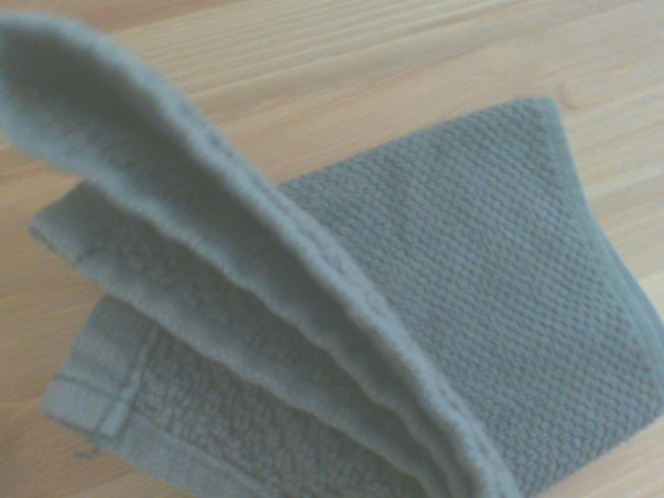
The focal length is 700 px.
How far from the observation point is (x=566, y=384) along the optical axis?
0.297 meters

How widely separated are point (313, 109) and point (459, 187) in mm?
81

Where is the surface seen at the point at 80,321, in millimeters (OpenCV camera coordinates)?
(-108, 31, 302)

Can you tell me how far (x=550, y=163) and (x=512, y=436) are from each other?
12.6 centimetres

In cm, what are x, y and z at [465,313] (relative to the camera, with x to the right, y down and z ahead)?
(5.7, 2.8, 30.0)

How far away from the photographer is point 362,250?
0.301 m

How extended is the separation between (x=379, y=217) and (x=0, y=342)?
169mm

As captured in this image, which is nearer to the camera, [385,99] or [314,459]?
[314,459]

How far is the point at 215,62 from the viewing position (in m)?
0.339

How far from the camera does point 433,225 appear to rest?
1.008ft

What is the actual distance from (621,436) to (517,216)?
0.336ft

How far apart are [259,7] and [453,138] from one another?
0.116m

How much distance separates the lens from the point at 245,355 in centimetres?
27.0

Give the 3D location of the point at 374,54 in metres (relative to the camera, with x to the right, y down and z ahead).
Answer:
(0.021, -0.097, 0.350)

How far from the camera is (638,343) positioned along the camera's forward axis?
0.306 m

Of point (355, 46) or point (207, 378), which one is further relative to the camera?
point (355, 46)

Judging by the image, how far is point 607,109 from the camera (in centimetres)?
36.2

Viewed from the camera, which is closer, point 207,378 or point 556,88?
point 207,378

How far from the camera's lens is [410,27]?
35.6 cm

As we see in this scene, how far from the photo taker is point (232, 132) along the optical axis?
33.1cm

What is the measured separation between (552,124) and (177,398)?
21.2cm
